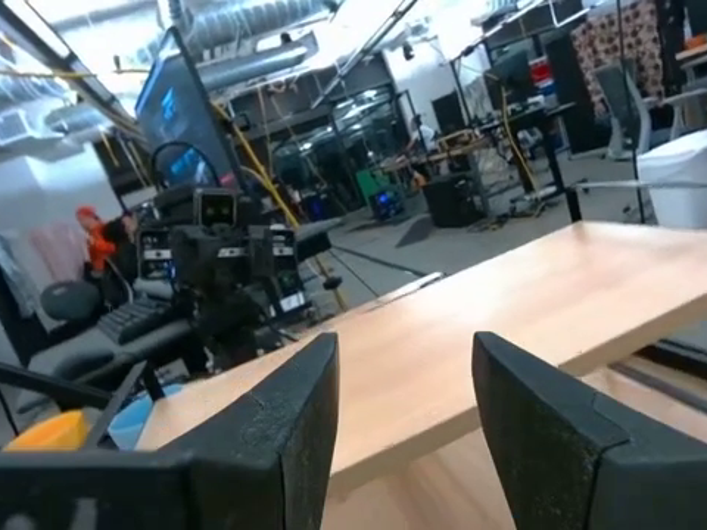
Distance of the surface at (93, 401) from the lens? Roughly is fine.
2 feet
